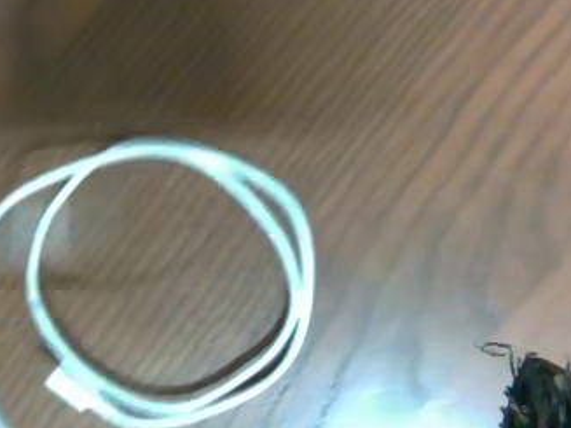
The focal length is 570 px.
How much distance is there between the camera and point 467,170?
0.678 ft

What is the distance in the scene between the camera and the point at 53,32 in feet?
0.62

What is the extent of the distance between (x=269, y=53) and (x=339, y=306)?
0.09 m

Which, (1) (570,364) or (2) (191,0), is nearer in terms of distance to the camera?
(2) (191,0)

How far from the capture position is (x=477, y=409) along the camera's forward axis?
0.21 meters

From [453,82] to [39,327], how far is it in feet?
0.55

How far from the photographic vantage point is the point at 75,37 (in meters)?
0.19

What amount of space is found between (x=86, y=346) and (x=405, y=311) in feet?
0.37

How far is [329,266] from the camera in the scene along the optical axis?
0.664 feet

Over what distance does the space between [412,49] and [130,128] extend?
102mm

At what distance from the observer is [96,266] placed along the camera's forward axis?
0.19 metres

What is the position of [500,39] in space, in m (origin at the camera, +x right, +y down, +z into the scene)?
(0.073, -0.060, 0.206)

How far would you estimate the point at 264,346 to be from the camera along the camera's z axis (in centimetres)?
20.1

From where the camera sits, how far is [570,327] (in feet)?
0.70

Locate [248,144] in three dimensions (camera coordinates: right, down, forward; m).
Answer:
(-0.013, -0.024, 0.198)

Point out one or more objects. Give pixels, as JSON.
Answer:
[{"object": "white cable", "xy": [301, 276]}]

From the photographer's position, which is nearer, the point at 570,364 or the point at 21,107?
the point at 21,107
